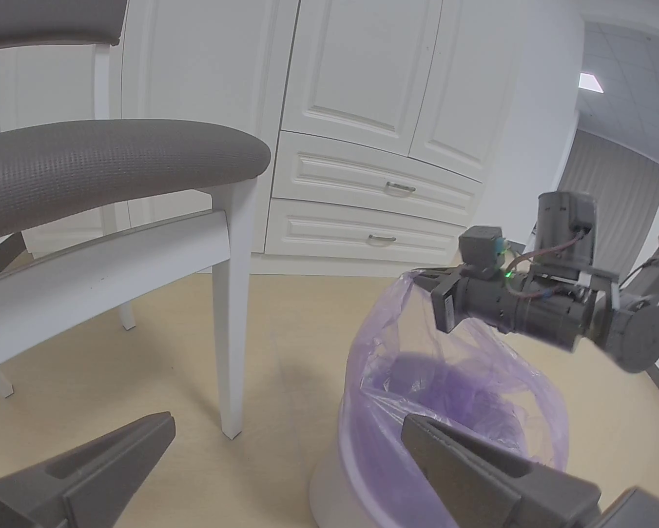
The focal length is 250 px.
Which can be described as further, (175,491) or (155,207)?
(155,207)

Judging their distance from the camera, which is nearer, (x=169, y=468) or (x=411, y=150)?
(x=169, y=468)

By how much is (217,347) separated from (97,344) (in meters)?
0.429

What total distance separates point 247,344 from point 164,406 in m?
0.232

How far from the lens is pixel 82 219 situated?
507 millimetres

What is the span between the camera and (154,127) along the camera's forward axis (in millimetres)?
100

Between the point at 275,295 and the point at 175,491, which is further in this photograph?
the point at 275,295

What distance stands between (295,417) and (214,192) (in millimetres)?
417

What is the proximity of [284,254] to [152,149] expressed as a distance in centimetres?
72.2

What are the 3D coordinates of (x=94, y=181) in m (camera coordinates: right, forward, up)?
(-0.088, 0.070, 0.035)

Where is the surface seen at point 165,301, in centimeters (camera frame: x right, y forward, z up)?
(-44.0, 58.8, -9.4)

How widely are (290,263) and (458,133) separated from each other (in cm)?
71.9

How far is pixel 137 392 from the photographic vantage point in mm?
349

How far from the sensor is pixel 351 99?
62.5cm

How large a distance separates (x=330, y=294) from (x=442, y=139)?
24.66 inches

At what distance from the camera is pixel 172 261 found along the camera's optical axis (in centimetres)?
14.2

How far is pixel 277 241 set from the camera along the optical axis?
2.527ft

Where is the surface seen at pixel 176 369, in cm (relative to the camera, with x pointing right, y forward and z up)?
(-30.7, 42.4, -21.3)

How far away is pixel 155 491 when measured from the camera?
8.73 inches

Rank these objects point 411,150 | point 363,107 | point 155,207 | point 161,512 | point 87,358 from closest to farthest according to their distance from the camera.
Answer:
1. point 161,512
2. point 87,358
3. point 155,207
4. point 363,107
5. point 411,150

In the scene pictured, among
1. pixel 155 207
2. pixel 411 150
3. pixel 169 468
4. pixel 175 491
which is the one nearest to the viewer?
pixel 175 491

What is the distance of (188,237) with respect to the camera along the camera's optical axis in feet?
0.496

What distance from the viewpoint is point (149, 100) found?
45.3 cm
